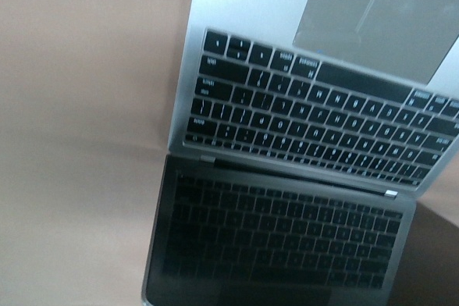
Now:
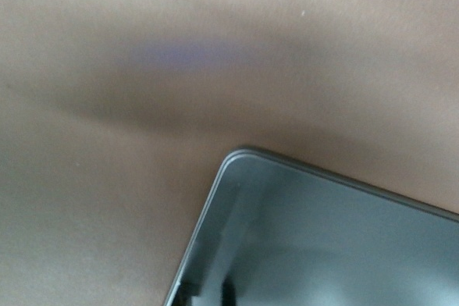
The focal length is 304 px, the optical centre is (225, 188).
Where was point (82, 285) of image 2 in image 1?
[124, 30]
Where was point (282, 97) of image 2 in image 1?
out of view
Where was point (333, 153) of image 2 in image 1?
out of view
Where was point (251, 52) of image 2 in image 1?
out of view
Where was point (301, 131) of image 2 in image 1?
out of view
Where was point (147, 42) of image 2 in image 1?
out of view
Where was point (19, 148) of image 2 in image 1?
out of view
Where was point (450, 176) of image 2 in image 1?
out of view
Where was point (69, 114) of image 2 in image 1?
out of view
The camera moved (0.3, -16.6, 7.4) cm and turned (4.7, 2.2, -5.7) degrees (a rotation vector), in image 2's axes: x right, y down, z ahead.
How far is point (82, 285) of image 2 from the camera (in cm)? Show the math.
In image 1: (124, 30)
Lens distortion: small
With the camera's turn undone = (124, 30) rotated by (-4.7, -2.2, 5.7) degrees = (130, 49)
Shift in y = 49 − 285 = -236 px
Pixels from centre = 49 − 188 = -139 px
Depth = (focal length × move down − pixels from centre × move ahead) / shift = (304 × (-16.6) − (-139) × 7.4) / (-236) = (-5046.4 − (-1028.6)) / (-236) = -4017.8 / (-236) = 17.0 cm
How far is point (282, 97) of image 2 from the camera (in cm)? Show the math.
In image 1: out of view, so can't triangulate
Depth ≈ 11.6 cm
